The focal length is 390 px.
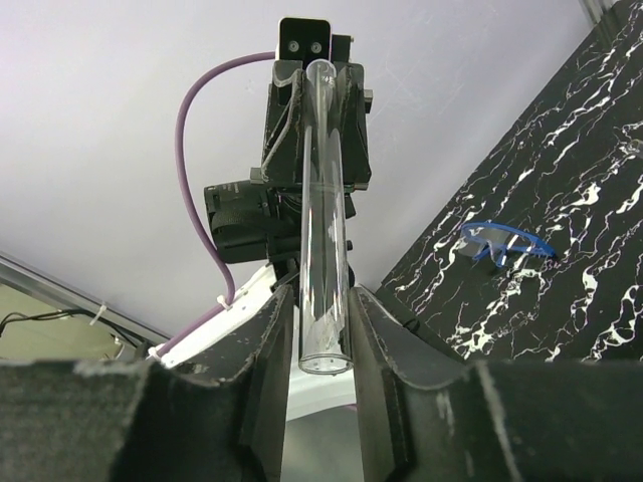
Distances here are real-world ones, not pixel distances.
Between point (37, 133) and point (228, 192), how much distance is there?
15.81 inches

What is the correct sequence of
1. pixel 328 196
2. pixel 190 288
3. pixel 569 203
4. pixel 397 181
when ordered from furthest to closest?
pixel 397 181, pixel 190 288, pixel 569 203, pixel 328 196

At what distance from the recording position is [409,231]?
79.2 centimetres

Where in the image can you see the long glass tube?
(326, 250)

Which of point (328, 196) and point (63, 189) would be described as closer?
point (328, 196)

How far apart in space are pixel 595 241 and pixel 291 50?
1.486 feet

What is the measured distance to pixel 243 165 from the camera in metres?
0.66

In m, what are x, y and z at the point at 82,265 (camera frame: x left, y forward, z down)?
(0.389, 0.625, 0.033)

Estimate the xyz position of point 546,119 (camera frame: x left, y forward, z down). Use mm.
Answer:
(-394, 696, -224)

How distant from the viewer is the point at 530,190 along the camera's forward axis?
631mm

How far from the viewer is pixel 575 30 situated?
2.535 feet

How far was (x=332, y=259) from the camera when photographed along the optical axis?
0.14 metres

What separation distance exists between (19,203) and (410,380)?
0.69 m

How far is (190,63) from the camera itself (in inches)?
22.84

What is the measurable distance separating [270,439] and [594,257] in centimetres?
54.2

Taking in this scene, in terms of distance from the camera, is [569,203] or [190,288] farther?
[190,288]

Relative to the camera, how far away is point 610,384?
0.03 meters

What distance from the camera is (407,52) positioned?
2.249 ft
